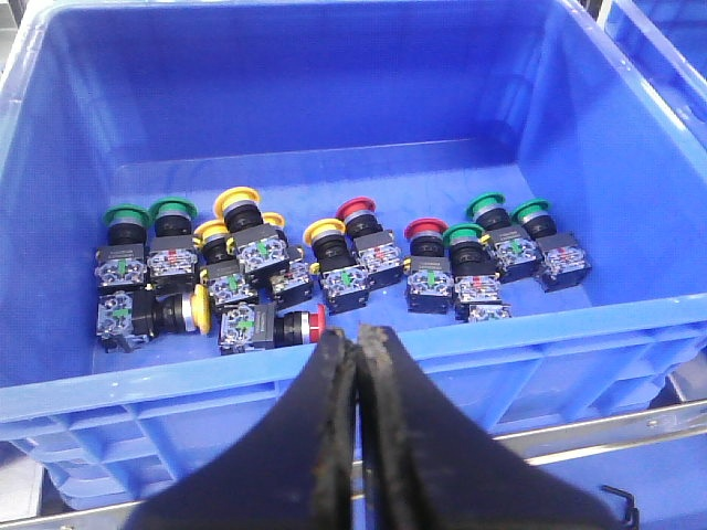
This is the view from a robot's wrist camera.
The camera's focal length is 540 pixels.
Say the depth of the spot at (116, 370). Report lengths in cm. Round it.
approximately 39 centimeters

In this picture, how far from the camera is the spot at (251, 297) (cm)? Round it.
approximately 41 centimeters

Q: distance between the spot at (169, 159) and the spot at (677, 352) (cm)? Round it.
approximately 44 centimeters

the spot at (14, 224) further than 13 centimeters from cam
yes

